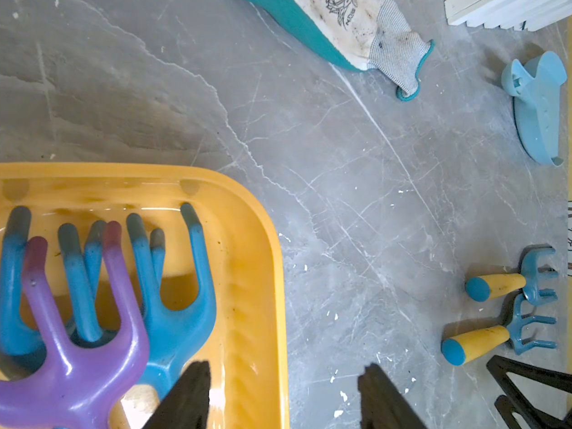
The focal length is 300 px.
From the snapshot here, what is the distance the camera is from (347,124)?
0.900ft

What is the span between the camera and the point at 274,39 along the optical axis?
239mm

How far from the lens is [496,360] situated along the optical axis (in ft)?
0.94

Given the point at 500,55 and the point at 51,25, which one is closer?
the point at 51,25

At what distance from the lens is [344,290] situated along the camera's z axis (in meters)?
0.27

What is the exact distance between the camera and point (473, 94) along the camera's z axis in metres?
0.37

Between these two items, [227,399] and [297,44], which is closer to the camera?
[227,399]

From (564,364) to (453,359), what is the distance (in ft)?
1.01

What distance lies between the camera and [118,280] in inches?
5.96

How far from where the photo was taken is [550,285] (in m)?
0.46

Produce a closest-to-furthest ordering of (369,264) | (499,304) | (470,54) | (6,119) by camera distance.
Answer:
1. (6,119)
2. (369,264)
3. (470,54)
4. (499,304)

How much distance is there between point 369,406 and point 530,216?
476 millimetres

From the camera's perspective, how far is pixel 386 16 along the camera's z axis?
28.1 cm

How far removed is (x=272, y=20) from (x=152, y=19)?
91 millimetres

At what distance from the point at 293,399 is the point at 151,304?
0.480ft

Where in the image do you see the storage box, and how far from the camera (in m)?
(275, 273), 0.167 m

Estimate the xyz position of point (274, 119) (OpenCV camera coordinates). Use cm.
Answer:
(-1.0, -7.0, 23.9)

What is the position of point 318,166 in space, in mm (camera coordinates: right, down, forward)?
(27, -39, 259)
